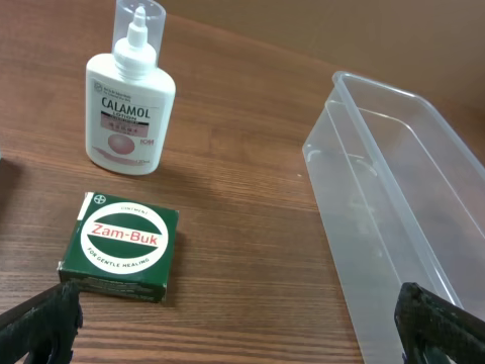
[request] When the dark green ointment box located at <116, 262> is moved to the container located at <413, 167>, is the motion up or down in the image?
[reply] up
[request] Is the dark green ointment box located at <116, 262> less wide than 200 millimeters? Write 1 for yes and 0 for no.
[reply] 1
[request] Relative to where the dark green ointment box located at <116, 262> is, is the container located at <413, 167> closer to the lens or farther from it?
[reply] farther
